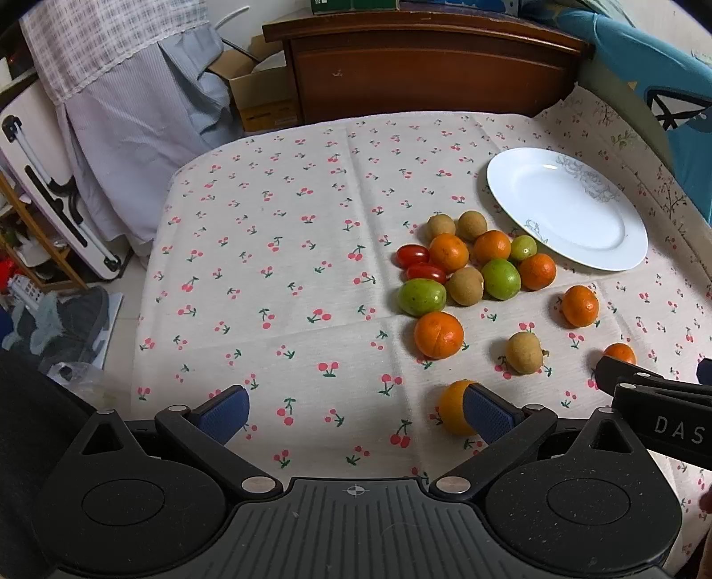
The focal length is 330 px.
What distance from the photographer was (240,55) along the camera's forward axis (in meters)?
0.618

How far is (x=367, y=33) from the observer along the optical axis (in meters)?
0.342

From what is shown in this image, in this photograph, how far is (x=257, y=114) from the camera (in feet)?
1.858

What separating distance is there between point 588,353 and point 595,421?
17.4 cm

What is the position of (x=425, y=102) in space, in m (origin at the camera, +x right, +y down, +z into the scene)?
(0.105, -0.317, 0.436)

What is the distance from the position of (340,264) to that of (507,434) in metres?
0.217

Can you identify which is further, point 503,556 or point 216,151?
point 216,151

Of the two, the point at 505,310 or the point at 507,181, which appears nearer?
the point at 505,310

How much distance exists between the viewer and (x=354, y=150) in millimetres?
373

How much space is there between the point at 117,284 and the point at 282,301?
0.787 m

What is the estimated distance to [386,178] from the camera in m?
0.340

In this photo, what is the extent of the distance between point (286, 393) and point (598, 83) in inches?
22.82

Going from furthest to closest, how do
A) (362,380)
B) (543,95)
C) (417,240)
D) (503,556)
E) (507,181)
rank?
(543,95)
(507,181)
(417,240)
(362,380)
(503,556)

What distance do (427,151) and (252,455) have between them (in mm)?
368

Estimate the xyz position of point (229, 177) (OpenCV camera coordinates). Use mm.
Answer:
(-157, -160, 366)

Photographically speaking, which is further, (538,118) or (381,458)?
(538,118)

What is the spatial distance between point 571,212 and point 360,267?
242mm

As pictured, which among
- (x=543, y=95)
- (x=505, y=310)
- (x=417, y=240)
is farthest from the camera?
(x=543, y=95)

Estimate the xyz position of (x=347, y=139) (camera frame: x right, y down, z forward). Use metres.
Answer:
(-0.012, -0.215, 0.389)

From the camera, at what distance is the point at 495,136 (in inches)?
15.35

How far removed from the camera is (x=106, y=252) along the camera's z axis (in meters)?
0.699

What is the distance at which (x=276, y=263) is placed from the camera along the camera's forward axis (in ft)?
0.928

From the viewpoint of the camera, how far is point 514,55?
346mm
